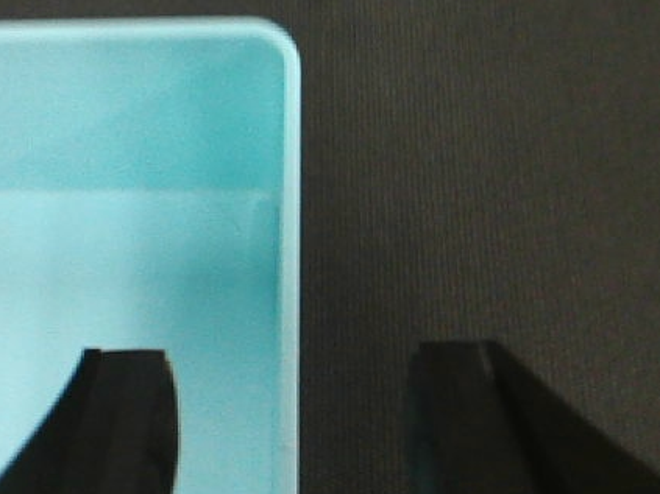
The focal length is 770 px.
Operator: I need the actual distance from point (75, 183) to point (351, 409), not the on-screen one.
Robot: 13.2 cm
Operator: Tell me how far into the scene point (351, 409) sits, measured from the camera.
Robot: 27.9 cm
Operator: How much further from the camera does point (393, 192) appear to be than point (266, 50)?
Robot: 9.1 cm
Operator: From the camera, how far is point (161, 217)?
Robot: 29.2 cm
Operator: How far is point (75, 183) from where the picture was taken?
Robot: 29.0 cm
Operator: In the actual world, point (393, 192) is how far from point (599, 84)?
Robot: 9.3 cm
